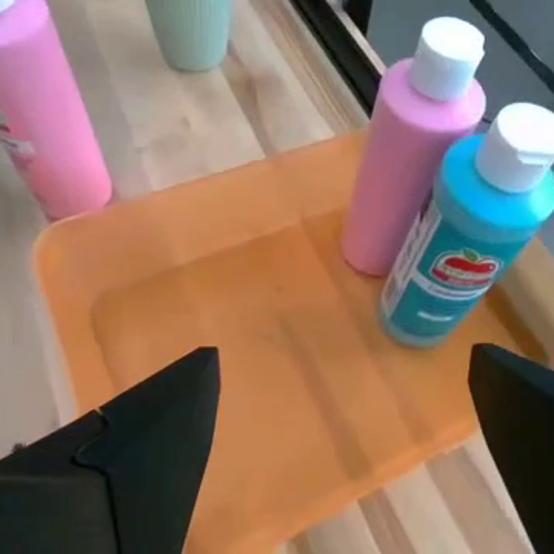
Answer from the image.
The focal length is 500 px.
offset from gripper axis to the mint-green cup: 0.097 m left and 0.104 m up
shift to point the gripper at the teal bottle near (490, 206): 0.061 m right and 0.013 m up
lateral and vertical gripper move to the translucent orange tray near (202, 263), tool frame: 0.079 m left and 0.051 m down
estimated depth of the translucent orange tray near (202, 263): 0.327 m
